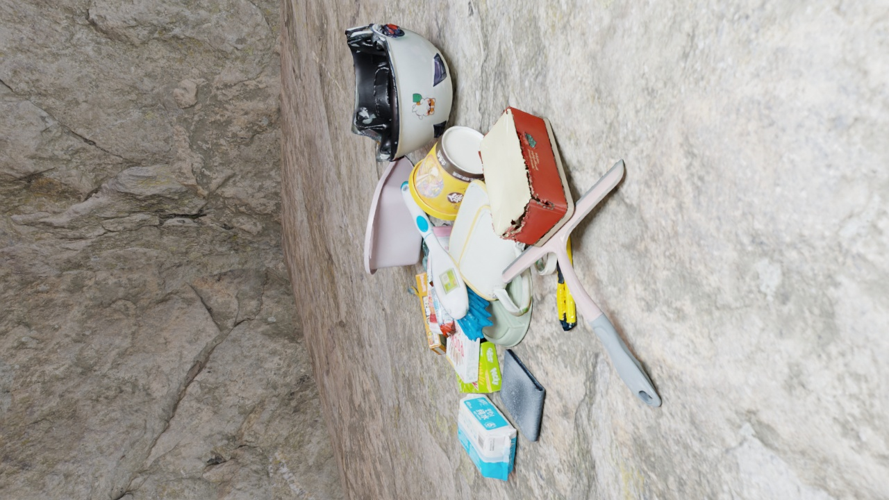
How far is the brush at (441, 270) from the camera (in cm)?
105.3
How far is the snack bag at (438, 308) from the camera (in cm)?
110.9
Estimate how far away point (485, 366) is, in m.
1.135
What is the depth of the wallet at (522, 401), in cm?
100.1
